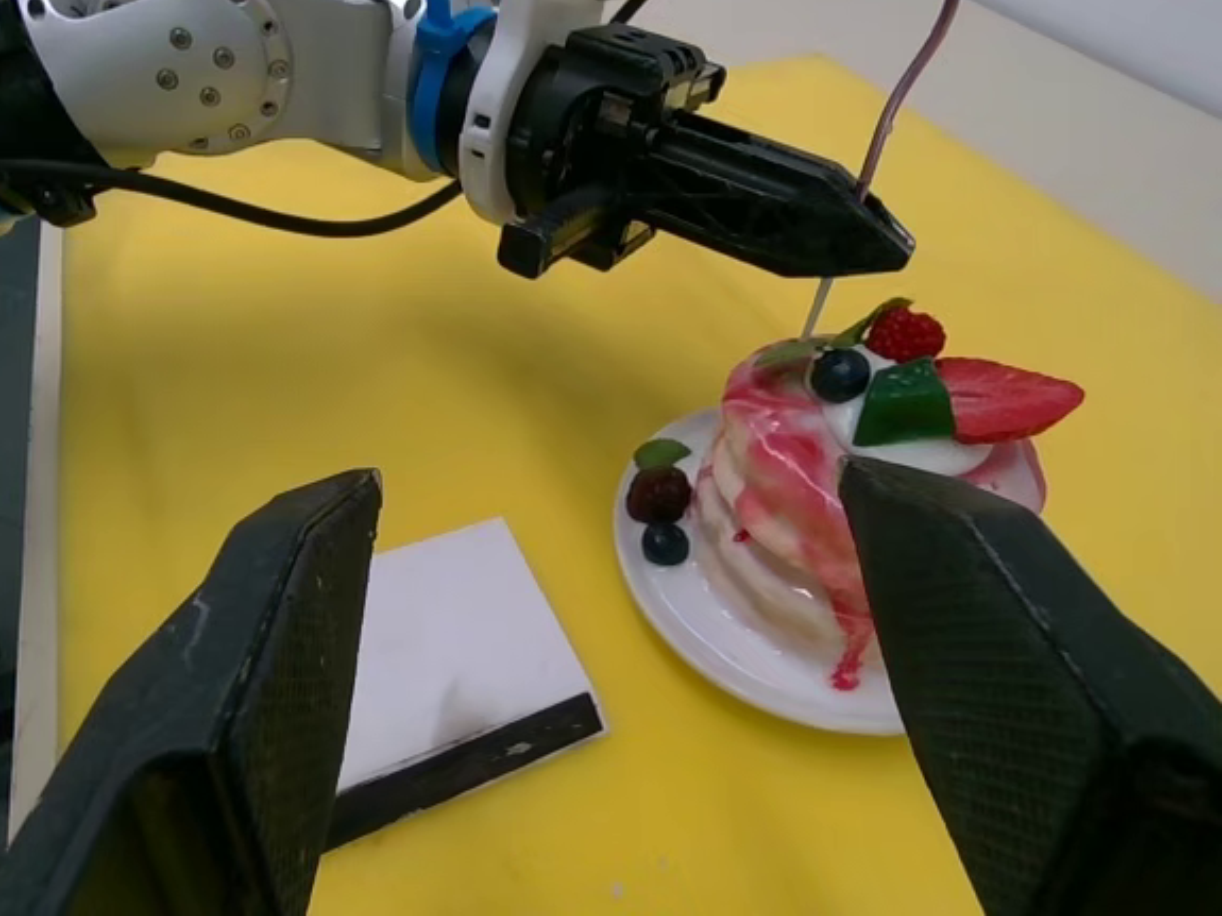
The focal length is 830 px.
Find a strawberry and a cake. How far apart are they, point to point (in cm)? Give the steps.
Strawberry: at (1002, 404), depth ≈ 20.2 cm
Cake: at (874, 389), depth ≈ 20.1 cm
Offset in the image plane ≈ 3.3 cm
Depth offset = 20.2 - 20.1 = 0.1 cm
Straight-line distance = √(offset in the image plane² + depth offset²) = √(3.3² + 0.1²) = 3.3 cm
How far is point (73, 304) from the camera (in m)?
0.349
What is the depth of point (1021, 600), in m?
0.067
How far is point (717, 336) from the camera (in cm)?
34.7
